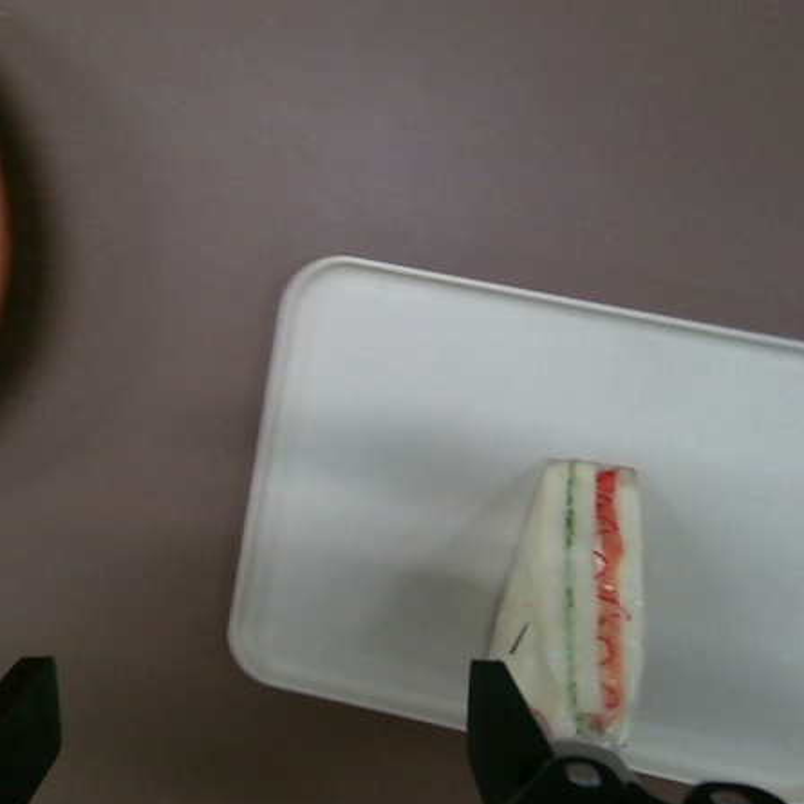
Projected onto the approach axis, the distance from the fingertips to the sandwich @ (586, 606) comes to 0.175 metres.
To grasp the sandwich @ (586, 606), the jaws have to slide right.
